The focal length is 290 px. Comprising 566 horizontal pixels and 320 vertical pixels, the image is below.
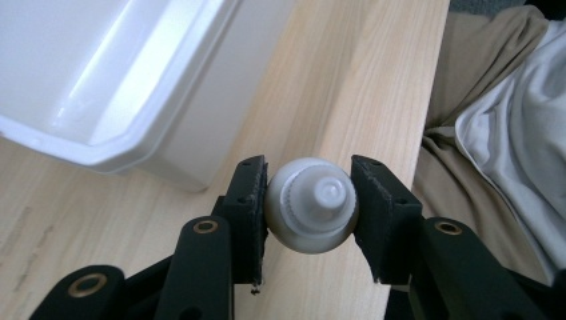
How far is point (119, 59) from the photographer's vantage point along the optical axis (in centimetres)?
26.9

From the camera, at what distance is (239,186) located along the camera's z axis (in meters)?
0.086

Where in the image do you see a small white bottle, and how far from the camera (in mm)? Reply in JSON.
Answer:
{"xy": [310, 206], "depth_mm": 81}

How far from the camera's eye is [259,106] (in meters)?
0.252

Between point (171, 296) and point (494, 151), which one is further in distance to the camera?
point (494, 151)

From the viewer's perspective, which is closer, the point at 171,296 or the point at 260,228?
the point at 171,296

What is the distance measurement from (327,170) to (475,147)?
0.962 feet

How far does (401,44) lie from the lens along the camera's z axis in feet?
0.873

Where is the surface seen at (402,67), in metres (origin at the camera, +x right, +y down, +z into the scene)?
(0.107, -0.084, 0.259)

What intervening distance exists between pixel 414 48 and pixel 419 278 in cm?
25.0

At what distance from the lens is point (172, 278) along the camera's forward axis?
0.054 meters

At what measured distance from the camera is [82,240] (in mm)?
226

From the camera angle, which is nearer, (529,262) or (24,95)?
(24,95)

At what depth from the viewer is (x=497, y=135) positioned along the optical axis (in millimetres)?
301

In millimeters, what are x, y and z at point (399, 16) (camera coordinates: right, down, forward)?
(111, -137, 275)

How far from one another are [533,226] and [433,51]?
190 millimetres

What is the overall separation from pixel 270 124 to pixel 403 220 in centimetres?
18.4

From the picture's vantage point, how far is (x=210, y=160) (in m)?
0.218
